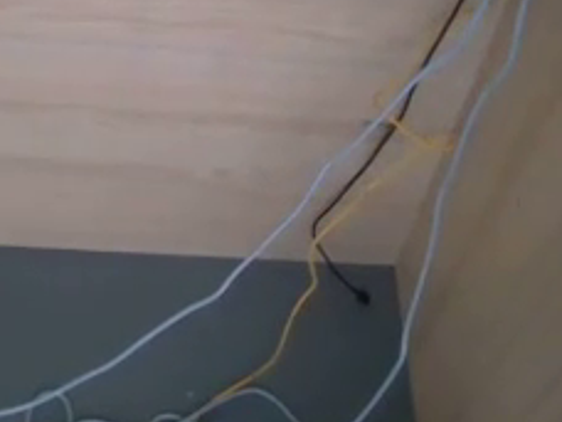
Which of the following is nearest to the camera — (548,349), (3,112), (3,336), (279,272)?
(548,349)

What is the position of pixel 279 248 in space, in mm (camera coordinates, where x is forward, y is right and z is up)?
(1270, -6, -58)

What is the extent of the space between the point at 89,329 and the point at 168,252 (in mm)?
173

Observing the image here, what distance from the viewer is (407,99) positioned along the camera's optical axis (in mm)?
1032

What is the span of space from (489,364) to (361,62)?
0.37 metres

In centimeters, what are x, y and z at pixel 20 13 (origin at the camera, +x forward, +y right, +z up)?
(90.9, -30.1, 22.5)

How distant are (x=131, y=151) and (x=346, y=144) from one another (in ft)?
0.95

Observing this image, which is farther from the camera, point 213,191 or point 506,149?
point 213,191

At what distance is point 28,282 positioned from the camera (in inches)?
47.40

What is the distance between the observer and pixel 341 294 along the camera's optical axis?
126.6cm

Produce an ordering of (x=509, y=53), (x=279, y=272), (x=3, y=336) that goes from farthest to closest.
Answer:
(x=279, y=272)
(x=3, y=336)
(x=509, y=53)

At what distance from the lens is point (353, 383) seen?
119.9 cm

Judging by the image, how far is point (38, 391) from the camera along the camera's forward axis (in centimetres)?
112.3

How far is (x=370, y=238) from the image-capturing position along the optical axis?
1.25 m

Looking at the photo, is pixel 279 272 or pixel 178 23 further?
pixel 279 272

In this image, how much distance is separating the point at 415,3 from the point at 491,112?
15.3 centimetres

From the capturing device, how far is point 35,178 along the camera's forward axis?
3.715 feet

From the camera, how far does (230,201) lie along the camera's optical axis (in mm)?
1185

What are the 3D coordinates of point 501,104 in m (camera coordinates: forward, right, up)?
(0.934, 0.243, 0.118)

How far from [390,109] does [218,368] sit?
0.44 m

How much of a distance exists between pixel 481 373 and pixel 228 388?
0.36m

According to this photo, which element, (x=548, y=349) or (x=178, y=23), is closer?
(x=548, y=349)

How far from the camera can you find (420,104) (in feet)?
3.40
